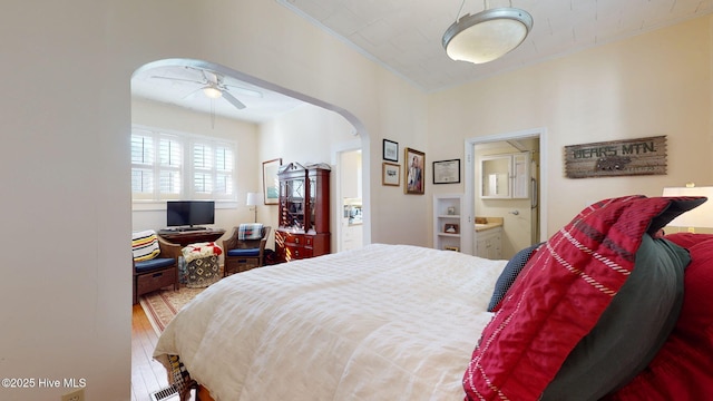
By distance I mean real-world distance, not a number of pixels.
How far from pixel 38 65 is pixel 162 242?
10.4ft

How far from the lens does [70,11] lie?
1.32 m

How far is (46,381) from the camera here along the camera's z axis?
1.25 meters

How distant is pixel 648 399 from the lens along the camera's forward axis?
0.51 meters

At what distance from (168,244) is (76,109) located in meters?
3.00

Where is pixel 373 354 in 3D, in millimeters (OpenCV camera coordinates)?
(50, 447, 782)

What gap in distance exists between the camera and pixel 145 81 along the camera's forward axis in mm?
3762

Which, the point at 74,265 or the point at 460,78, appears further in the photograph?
the point at 460,78

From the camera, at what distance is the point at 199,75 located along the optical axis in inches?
139

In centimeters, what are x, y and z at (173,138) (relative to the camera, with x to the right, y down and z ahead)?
(-322, -109, 474)

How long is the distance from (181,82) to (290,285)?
388 cm

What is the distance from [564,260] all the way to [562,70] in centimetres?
351

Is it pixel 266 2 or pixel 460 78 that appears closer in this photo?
pixel 266 2

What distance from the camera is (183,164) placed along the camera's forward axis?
4840mm

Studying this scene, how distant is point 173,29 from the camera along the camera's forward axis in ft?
5.47

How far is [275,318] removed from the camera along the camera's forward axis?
106 centimetres

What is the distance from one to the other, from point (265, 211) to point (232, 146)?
147 centimetres

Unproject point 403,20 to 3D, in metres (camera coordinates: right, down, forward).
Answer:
(0.44, -1.68, 2.52)

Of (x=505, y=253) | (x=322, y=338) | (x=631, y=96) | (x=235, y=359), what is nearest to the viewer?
(x=322, y=338)

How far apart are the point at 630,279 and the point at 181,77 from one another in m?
4.55

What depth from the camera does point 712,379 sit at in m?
0.48

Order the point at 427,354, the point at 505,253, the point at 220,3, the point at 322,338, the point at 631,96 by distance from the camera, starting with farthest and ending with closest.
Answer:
the point at 505,253
the point at 631,96
the point at 220,3
the point at 322,338
the point at 427,354

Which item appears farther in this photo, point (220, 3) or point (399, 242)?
point (399, 242)
